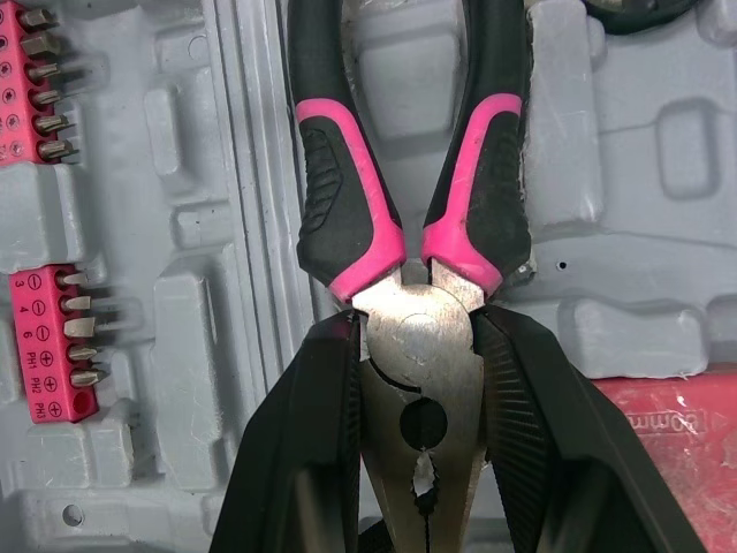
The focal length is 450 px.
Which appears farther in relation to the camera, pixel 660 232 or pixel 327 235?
pixel 660 232

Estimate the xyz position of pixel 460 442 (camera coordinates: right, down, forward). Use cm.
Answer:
(1.7, 3.1, 8.5)

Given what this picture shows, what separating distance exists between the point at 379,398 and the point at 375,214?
35mm

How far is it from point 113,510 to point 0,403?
5.0cm

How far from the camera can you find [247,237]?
0.442 ft

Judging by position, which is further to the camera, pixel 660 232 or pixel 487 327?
pixel 660 232

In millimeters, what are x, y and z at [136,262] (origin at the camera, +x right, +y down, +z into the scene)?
(-75, -5, 144)

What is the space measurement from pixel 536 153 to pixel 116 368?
140 mm

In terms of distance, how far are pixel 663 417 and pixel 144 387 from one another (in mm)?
146

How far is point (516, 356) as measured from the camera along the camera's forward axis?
7.2 centimetres

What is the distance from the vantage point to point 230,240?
13.8 cm

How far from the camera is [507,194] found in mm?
90

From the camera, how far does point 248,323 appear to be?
0.135m

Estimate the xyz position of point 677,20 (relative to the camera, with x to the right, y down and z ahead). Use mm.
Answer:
(81, -68, 118)

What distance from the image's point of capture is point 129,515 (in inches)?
5.84

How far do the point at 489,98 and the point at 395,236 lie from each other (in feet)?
0.113

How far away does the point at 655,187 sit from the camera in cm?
12.2

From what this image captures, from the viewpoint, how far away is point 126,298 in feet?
0.474

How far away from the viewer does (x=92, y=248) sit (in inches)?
5.49

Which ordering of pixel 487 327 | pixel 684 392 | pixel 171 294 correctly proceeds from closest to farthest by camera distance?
pixel 487 327 → pixel 684 392 → pixel 171 294

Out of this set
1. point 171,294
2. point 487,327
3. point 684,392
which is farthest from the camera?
point 171,294

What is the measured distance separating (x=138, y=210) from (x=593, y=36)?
140mm
